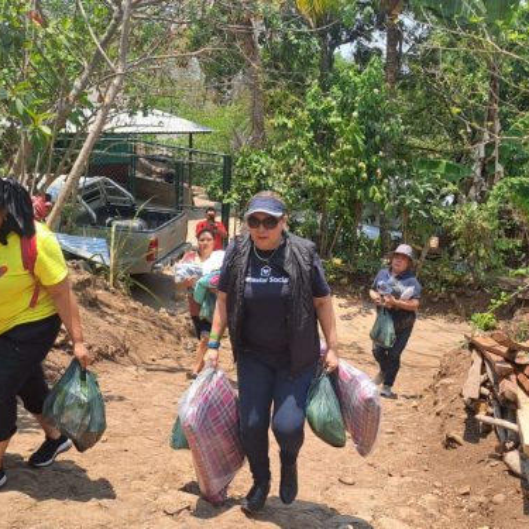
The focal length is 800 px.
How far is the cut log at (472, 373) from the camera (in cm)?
643.8
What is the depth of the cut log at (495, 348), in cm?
651.2
